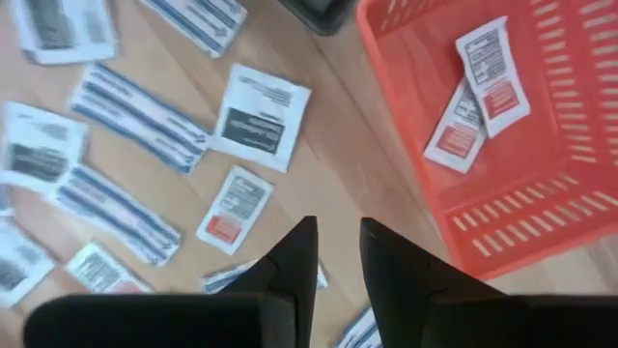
1. How far does the hand have to reach forward to get level with the orange basket located at 541,145?
3.7 in
2. To point the jaws dead-on at the orange basket located at 541,145, how much should they move horizontally and vertically in the gripper's frame?
5.3 in right, 0.2 in up
